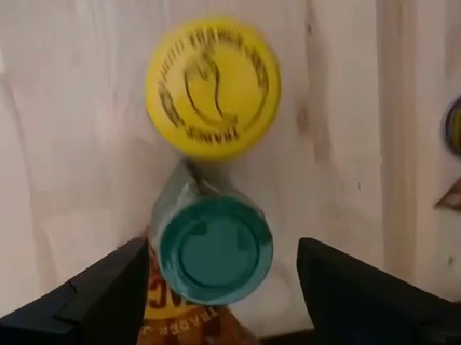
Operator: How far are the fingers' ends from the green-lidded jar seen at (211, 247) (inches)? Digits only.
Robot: 0.8
